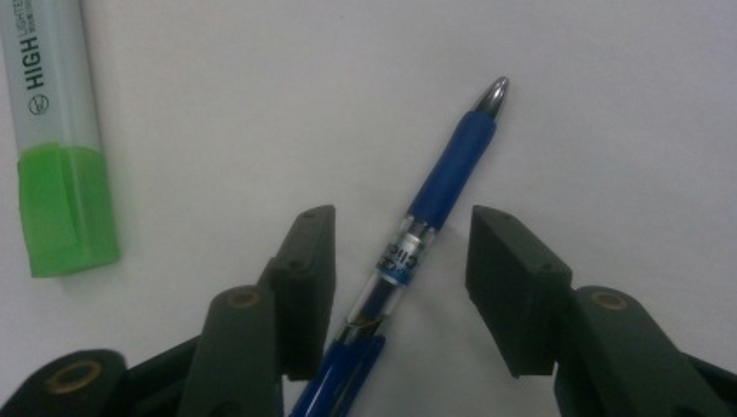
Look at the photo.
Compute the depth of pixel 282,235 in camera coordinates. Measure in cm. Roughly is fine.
13 cm.

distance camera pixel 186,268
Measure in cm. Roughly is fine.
13 cm.

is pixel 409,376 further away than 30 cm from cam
No.

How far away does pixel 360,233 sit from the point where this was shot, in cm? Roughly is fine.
13 cm.

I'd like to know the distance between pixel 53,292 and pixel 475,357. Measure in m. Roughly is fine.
0.14 m.

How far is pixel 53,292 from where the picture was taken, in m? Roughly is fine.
0.13 m.

